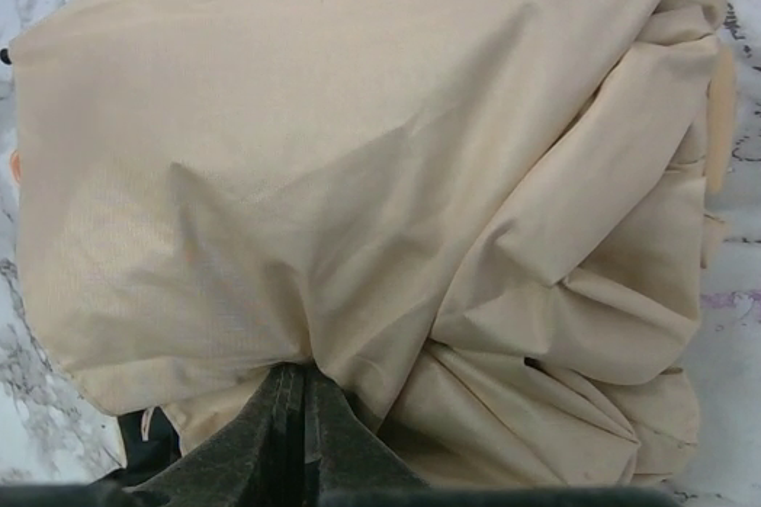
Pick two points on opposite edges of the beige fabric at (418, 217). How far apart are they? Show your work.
True size ≈ 12.4 cm
Endpoints: (21, 217), (702, 217)
Size in the image = 702 - 21 = 681 px
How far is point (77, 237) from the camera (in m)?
0.120
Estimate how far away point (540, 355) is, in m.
0.093
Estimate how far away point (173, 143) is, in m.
0.109
